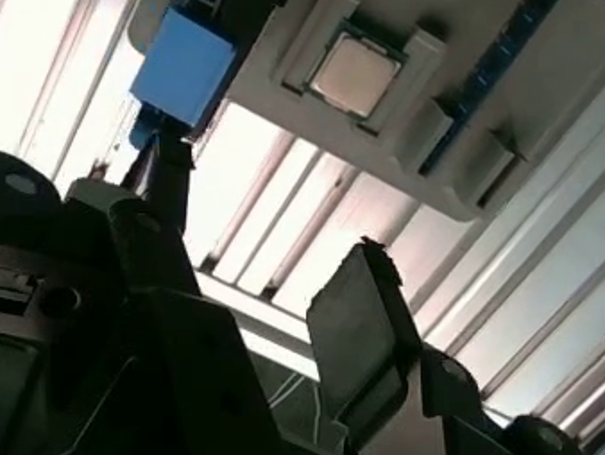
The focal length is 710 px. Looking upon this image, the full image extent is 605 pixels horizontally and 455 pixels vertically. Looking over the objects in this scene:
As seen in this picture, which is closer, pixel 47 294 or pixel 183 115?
pixel 47 294

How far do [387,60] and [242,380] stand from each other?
28.0cm

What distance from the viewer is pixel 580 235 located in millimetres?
417

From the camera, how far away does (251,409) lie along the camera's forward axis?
0.261 feet

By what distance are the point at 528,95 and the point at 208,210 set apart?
0.174 metres

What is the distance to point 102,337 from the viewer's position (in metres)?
0.104

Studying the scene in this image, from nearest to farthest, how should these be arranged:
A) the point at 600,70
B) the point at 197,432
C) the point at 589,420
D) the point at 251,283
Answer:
1. the point at 197,432
2. the point at 600,70
3. the point at 251,283
4. the point at 589,420

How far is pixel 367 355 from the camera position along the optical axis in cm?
12.9

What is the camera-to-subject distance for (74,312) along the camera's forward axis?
101mm

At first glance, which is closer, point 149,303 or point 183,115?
point 149,303

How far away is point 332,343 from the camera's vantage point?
141 mm

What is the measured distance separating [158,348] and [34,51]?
12.16 inches

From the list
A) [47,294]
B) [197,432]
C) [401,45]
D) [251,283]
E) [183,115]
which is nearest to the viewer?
[197,432]

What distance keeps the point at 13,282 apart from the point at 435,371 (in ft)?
0.223

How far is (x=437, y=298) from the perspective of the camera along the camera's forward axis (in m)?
0.433

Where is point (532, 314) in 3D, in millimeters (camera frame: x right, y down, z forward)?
(136, 53, 441)

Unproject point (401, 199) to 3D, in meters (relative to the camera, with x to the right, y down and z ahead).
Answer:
(0.054, -0.015, 0.401)

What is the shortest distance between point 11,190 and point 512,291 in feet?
1.232

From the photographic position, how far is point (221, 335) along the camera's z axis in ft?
0.290

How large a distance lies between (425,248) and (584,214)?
87 millimetres

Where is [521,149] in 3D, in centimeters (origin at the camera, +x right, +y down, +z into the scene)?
(11.2, -3.9, 38.4)

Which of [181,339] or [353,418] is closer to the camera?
[181,339]

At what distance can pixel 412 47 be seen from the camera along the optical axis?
0.344 m
